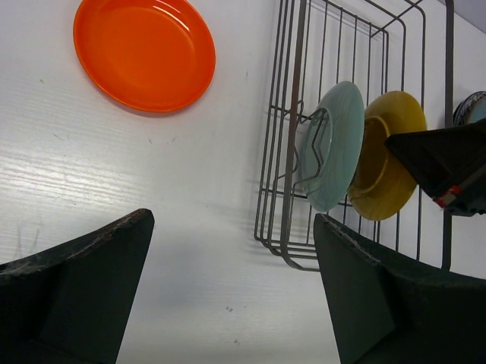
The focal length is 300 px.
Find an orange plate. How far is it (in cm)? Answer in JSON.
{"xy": [145, 53], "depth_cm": 33.3}
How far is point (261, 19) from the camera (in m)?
0.41
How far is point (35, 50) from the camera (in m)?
0.29
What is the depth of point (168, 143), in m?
0.34
